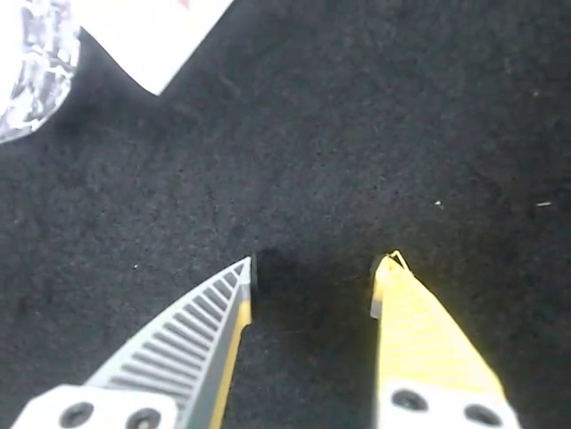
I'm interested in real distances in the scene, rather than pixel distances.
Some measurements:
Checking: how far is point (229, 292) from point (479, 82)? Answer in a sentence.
The direct distance between point (229, 292) and point (479, 82) works out to 0.110 metres.
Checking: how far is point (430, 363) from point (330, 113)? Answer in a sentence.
The direct distance between point (430, 363) and point (330, 113) works out to 0.093 metres.
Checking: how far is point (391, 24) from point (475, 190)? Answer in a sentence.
The direct distance between point (391, 24) and point (475, 190) works out to 0.066 metres.
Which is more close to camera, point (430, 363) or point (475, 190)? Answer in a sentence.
The nearer to the camera, of point (430, 363) and point (475, 190), is point (430, 363).
